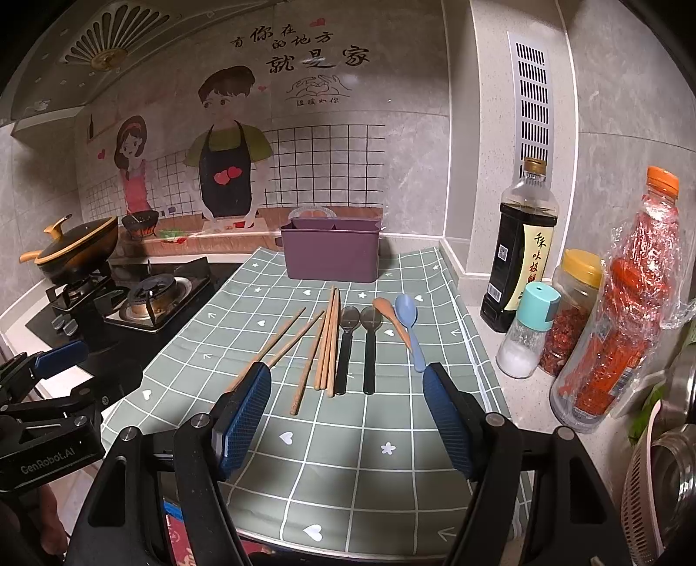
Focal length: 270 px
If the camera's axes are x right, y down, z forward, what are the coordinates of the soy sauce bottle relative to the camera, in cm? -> (24.2, -12.1, 28.3)
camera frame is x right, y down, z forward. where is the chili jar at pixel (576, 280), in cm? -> (28.2, -1.9, 23.8)
